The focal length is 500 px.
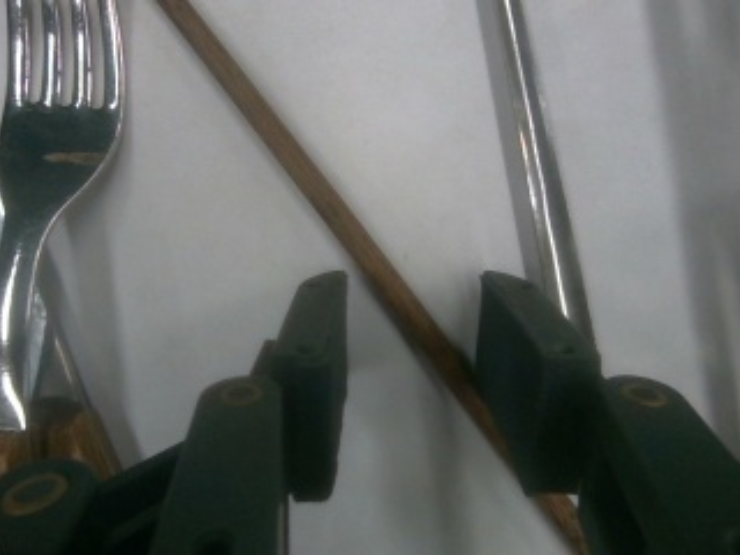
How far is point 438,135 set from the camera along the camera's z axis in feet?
0.36

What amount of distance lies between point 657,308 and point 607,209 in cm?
2.6

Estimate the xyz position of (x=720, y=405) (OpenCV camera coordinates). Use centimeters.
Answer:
(8.1, 3.0, 11.5)

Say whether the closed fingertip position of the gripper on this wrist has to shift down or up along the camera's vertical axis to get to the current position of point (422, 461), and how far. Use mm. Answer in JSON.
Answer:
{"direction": "down", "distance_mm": 35}

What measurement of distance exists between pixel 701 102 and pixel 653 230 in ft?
0.10

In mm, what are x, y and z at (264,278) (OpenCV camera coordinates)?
(-23, 0, 109)

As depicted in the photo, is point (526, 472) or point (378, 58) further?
point (378, 58)

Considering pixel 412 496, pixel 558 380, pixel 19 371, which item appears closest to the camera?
pixel 558 380

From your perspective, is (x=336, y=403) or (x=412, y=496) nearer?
(x=336, y=403)

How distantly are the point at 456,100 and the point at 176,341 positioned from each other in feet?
0.26

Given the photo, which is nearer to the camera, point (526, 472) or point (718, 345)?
point (526, 472)

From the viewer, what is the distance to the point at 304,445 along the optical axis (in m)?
0.07

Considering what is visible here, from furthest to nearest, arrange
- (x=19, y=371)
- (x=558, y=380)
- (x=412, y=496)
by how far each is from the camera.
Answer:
(x=412, y=496) > (x=19, y=371) > (x=558, y=380)

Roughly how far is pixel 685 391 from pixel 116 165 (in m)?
0.14

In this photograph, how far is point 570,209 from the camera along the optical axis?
111 millimetres

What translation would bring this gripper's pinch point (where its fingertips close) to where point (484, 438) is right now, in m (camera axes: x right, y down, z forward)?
(0.017, 0.030, 0.001)

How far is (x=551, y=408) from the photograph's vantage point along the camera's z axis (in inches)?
2.68

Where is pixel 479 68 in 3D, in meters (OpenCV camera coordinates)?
(0.024, -0.045, 0.109)

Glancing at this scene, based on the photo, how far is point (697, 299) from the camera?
0.373ft

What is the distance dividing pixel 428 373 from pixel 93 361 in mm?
73

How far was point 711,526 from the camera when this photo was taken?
47mm

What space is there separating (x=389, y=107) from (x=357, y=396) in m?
0.06

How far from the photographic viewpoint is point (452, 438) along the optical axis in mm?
113

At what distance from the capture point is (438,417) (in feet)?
0.37

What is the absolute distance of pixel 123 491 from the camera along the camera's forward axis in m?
0.06

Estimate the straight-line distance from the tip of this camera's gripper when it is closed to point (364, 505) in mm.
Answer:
46

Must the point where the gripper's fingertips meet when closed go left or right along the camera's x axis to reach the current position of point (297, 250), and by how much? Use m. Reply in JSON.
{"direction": "left", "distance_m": 0.024}
